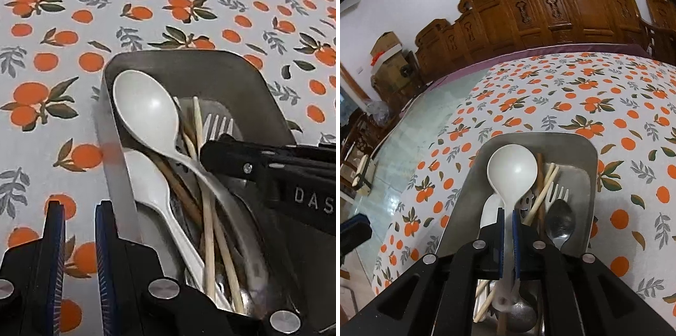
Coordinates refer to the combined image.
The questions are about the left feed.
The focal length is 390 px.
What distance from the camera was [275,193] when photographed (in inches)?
6.21

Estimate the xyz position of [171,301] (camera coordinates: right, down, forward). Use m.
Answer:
(0.002, 0.029, 0.081)

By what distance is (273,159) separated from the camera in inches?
7.22

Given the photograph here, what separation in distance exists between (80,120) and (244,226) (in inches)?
5.65

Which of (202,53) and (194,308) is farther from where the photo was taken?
(202,53)

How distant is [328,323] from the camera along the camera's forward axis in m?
0.204

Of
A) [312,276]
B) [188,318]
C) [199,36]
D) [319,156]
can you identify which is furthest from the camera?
[199,36]

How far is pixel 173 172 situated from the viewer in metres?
0.270

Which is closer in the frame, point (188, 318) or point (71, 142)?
point (188, 318)

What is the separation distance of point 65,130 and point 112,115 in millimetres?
50

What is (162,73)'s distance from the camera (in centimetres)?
29.3

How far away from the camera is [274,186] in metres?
0.157

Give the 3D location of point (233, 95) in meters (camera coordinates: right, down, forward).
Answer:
(0.055, -0.058, 0.317)

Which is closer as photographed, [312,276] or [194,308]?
[194,308]

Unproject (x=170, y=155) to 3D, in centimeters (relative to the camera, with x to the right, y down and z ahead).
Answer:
(0.2, -0.8, 25.9)

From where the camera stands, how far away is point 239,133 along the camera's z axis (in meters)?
0.320

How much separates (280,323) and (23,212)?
0.662 feet

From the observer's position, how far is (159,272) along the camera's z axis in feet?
0.312

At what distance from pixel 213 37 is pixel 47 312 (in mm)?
358

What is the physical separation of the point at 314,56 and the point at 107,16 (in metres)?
0.238

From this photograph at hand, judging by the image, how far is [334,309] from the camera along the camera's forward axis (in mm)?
213

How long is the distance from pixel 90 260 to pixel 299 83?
0.273m

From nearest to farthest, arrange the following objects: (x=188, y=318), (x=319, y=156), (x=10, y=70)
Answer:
(x=188, y=318)
(x=319, y=156)
(x=10, y=70)
